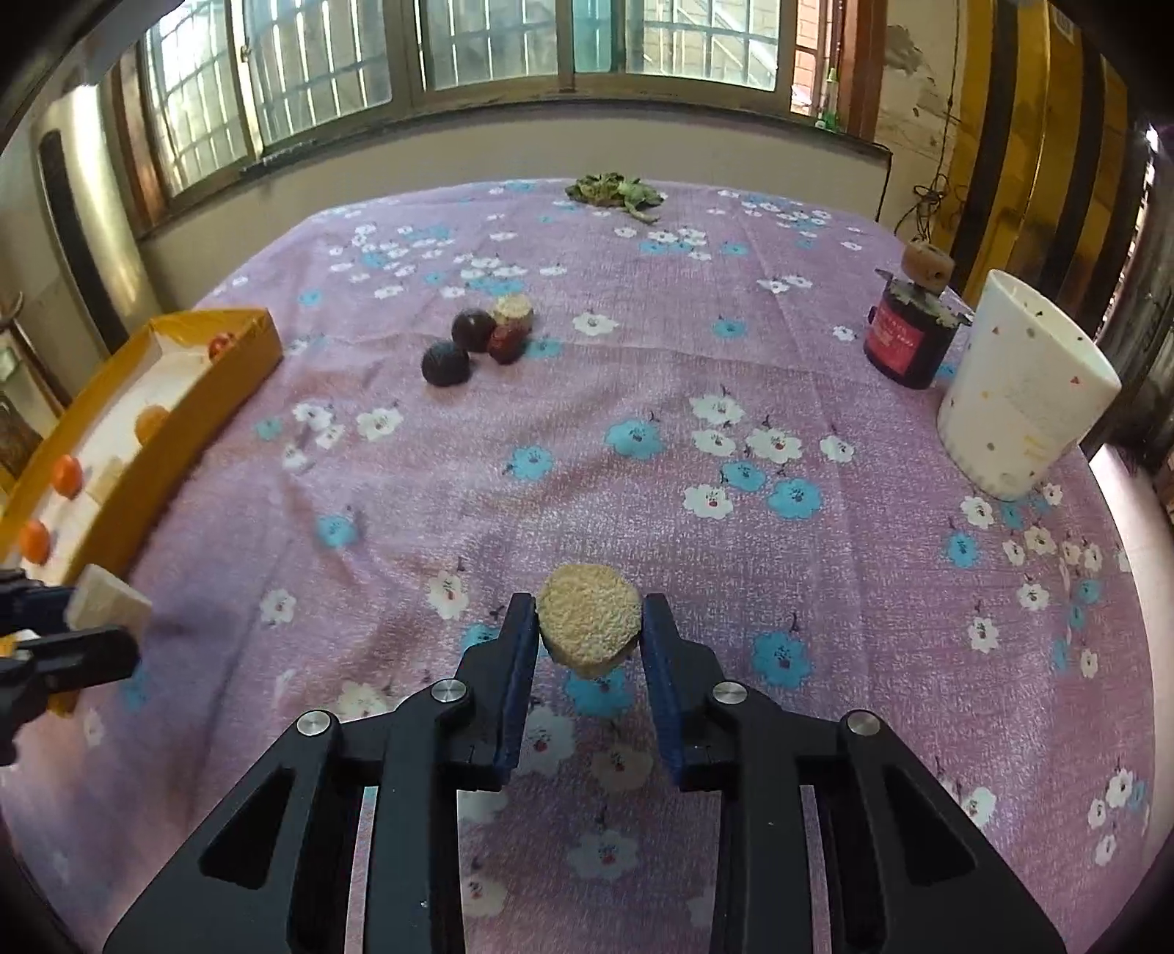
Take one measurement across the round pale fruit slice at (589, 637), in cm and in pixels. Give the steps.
Actual span ≈ 3.1 cm
Edges: (589, 563), (589, 678)
Span in pixels = 678 - 563 = 115 px
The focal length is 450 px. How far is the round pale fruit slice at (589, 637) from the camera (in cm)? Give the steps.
Depth = focal length · actual span / span in pixels = 450 · 3.1 / 115 = 12.1 cm
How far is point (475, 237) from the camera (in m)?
0.382
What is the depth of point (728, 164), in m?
0.928
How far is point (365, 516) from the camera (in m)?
0.179
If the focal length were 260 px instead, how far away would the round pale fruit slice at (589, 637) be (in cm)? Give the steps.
Depth = focal length · actual span / span in pixels = 260 · 3.1 / 115 = 7.0 cm
